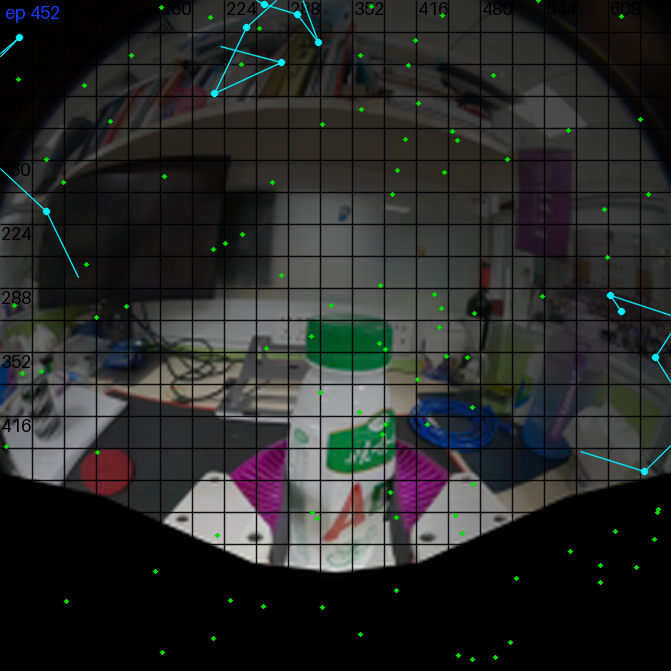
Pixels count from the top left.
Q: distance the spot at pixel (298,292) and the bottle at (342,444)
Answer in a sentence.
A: The straight-line distance between the spot at pixel (298,292) and the bottle at (342,444) is 522 mm.
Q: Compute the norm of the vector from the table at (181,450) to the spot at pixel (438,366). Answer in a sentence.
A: Going straight from the table at (181,450) to the spot at pixel (438,366) covers 496 mm.
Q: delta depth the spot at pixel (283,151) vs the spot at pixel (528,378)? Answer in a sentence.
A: How much farther the spot at pixel (283,151) is than the spot at pixel (528,378) from the camera: 78 mm.
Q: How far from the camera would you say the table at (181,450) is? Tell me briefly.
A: The table at (181,450) is at a depth of 263 mm.
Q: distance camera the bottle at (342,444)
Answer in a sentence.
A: From the lens, the bottle at (342,444) is about 92 mm away.
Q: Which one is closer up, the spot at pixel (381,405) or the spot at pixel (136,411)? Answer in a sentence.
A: Comparing how far the spot at pixel (381,405) and the spot at pixel (136,411) are from the camera, the nearer is the spot at pixel (381,405).
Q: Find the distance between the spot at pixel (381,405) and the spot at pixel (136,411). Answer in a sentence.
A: The actual distance between the spot at pixel (381,405) and the spot at pixel (136,411) is close to 415 mm.
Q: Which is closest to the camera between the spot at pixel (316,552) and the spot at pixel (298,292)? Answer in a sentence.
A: The nearer to the camera, of the spot at pixel (316,552) and the spot at pixel (298,292), is the spot at pixel (316,552).
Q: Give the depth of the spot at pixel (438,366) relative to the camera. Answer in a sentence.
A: From the viewpoint of this photo, the spot at pixel (438,366) is 526 mm away.
